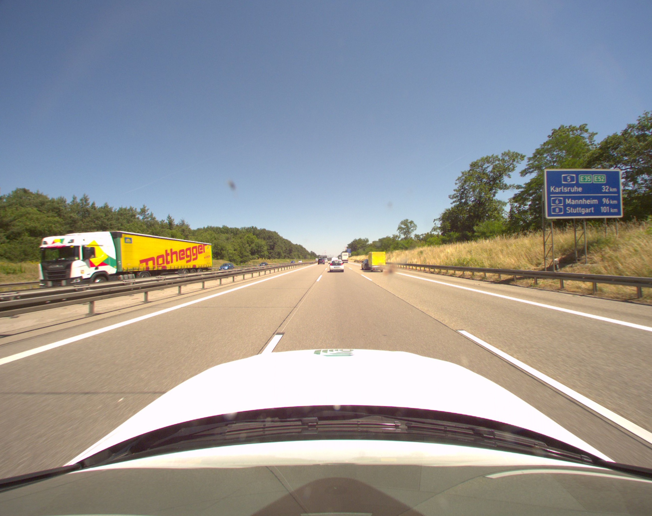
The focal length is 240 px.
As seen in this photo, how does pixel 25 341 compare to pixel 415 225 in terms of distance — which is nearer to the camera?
pixel 25 341

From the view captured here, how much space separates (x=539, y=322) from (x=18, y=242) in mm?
58948

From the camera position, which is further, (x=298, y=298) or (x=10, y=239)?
(x=10, y=239)

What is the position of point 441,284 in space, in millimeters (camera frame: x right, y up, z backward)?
(6352, -1574, -14011)

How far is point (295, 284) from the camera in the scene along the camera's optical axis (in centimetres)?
1509

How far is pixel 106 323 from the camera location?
5.99 metres

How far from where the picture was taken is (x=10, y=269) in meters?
22.0

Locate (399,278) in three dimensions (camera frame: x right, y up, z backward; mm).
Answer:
(5146, -1624, -18190)

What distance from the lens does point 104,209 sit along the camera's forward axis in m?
52.7

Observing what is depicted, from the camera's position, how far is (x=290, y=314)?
6.93m

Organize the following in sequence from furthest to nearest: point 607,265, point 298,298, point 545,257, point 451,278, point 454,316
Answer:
point 451,278 → point 545,257 → point 607,265 → point 298,298 → point 454,316

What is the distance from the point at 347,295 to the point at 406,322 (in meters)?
4.58

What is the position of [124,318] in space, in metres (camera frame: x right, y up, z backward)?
(-5.53, -1.65, -6.56)

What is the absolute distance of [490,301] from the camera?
8445 millimetres

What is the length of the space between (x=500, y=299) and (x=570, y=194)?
8731mm

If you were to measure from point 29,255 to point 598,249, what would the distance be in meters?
54.1

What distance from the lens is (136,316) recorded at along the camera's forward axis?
22.3 feet

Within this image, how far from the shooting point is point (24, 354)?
160 inches

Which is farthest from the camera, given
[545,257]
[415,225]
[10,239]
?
[415,225]

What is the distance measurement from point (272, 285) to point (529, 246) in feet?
57.5

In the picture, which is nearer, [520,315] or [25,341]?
[25,341]

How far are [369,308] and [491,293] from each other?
256 inches

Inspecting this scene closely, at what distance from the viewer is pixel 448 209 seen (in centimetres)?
4473
